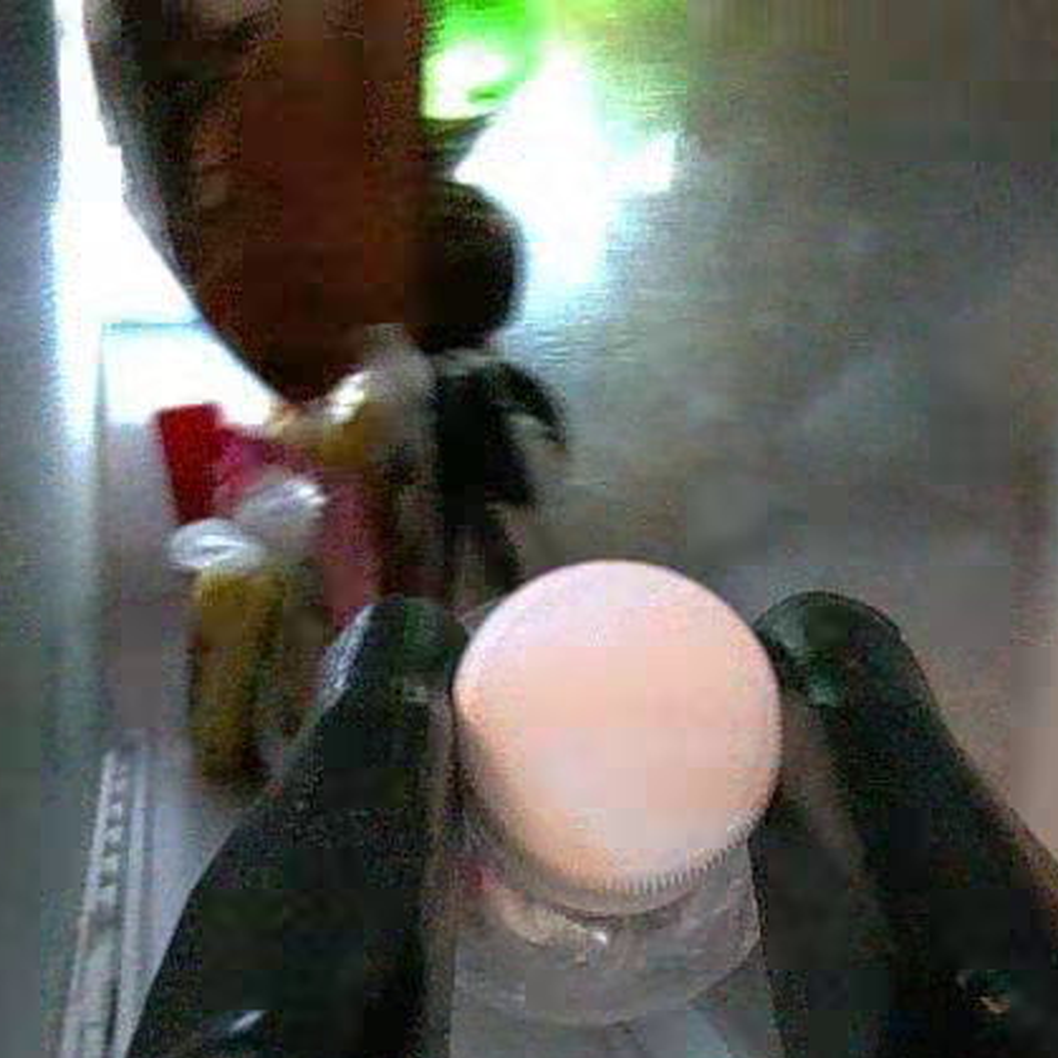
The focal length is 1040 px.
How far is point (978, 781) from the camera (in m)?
0.071
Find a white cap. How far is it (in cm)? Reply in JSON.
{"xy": [617, 693], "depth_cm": 8.1}
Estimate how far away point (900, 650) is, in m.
0.085
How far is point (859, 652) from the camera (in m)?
0.082
